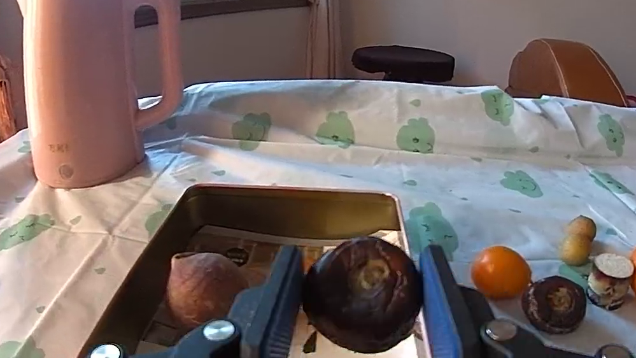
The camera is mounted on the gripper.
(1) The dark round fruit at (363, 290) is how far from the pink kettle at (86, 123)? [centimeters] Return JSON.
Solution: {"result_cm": 35.0}
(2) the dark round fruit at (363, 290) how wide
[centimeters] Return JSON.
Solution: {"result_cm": 3.5}
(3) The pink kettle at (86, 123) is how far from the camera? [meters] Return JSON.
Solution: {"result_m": 0.316}
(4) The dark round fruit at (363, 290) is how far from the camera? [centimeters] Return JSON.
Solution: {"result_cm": 10.9}
